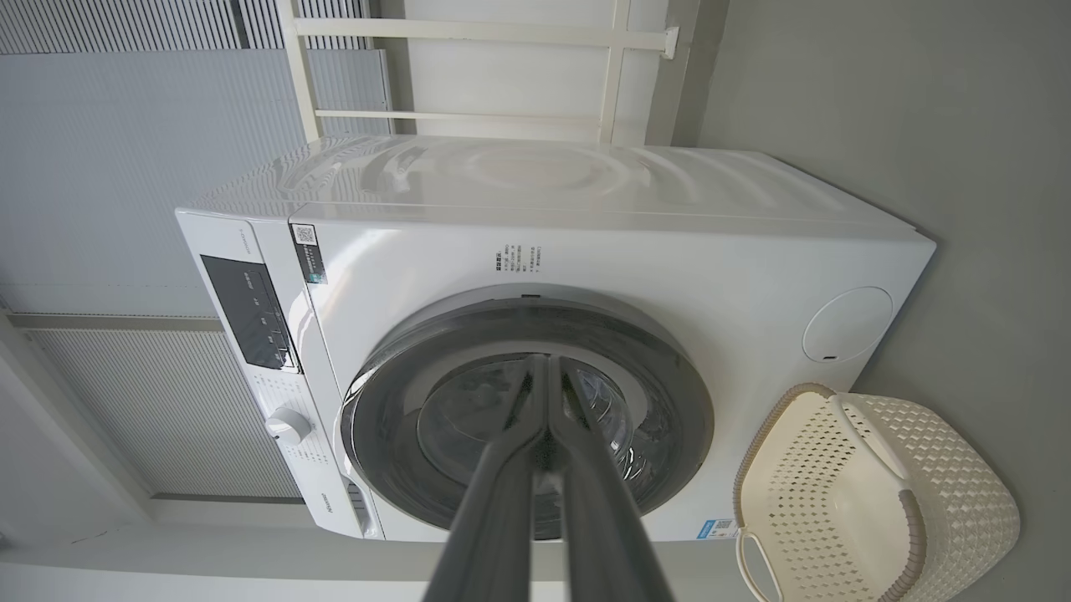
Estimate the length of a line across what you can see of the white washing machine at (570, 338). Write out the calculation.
Real span: about 75.2 cm
Edge pixels: (230, 338), (880, 338)
Span in pixels = 880 - 230 = 650 px
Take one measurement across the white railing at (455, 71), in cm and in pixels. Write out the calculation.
Real span: about 77.6 cm
Edge pixels: (291, 71), (621, 71)
Span in pixels = 621 - 291 = 330 px
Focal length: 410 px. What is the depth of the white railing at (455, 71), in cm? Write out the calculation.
Distance from the camera = focal length * real span / span in pixels = 410 * 77.6 / 330 = 96.4 cm
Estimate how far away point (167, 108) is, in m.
1.013
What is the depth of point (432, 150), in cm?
60.9
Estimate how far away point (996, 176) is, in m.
0.361
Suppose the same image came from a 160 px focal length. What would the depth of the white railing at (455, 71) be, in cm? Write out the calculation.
Distance from the camera = focal length * real span / span in pixels = 160 * 77.6 / 330 = 37.6 cm
